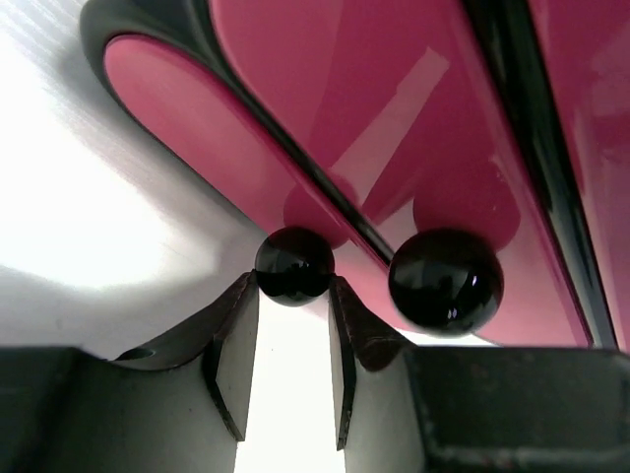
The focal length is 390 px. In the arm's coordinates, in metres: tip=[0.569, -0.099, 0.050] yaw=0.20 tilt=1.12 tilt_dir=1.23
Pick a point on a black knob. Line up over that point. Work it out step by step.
Black knob: at (445, 271)
Where the gripper would land: (293, 283)
Error right in the image ~ -0.007 m (measured parallel to the ground, though from here the point appears right of the landing spot)
Error up in the image ~ 0.009 m
Image right, in the arm's axes = (cos(yaw), sin(yaw)) = (cos(0.20), sin(0.20)) = (0.980, 0.199)
Image up, in the arm's axes = (-sin(yaw), cos(yaw)) = (-0.199, 0.980)
Move = error right * image right + error up * image up = -0.007 * (0.980, 0.199) + 0.009 * (-0.199, 0.980) = (-0.009, 0.007) m
Target = tip + move = (0.569, -0.099) + (-0.009, 0.007) = (0.560, -0.092) m
Length of the move = sqrt((-0.009)**2 + 0.007**2) = 0.011 m
Lined up before the move (within 0.02 m)? 0.011 < 0.02, so yes
